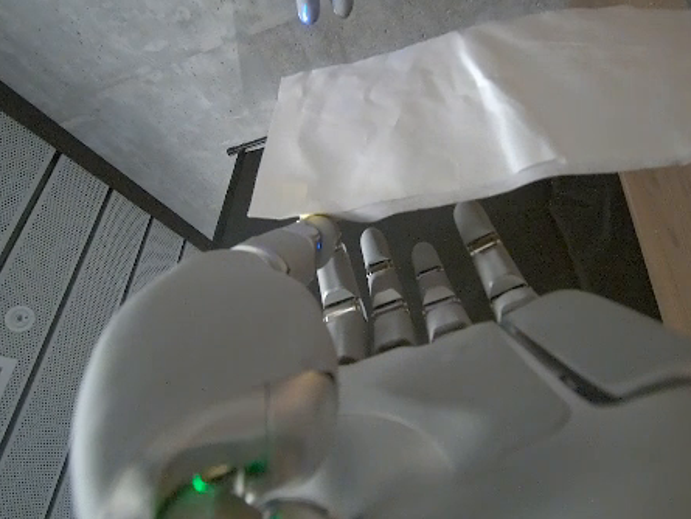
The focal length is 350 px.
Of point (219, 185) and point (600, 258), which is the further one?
point (219, 185)

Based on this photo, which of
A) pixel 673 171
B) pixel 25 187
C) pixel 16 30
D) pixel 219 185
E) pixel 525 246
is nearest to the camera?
pixel 673 171

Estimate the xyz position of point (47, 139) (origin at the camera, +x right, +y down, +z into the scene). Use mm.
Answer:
(-987, -366, 1144)

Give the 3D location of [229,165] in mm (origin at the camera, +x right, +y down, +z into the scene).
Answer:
(-425, -315, 1263)

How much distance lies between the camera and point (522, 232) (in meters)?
0.602

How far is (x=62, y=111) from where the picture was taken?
44.32 inches

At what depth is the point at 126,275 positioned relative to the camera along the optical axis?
132.0 cm

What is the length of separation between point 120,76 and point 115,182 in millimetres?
460

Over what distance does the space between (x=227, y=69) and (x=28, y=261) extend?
0.816 m

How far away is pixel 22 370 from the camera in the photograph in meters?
1.002

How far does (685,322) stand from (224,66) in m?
1.061

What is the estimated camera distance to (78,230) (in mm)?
1192

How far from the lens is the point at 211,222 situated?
1594 mm

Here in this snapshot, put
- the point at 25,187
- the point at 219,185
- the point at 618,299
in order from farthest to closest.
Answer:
the point at 219,185, the point at 25,187, the point at 618,299

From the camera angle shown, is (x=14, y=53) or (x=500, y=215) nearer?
(x=500, y=215)

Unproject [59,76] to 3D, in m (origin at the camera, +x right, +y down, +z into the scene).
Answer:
(-0.842, -0.494, 1.021)

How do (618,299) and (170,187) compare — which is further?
(170,187)

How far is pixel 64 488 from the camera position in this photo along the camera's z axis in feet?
3.474

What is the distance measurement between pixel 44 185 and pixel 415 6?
122.2 centimetres

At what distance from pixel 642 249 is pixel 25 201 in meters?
1.540

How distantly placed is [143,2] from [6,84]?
612 millimetres

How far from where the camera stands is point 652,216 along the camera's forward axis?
47.2 cm

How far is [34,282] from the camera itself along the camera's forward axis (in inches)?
41.76
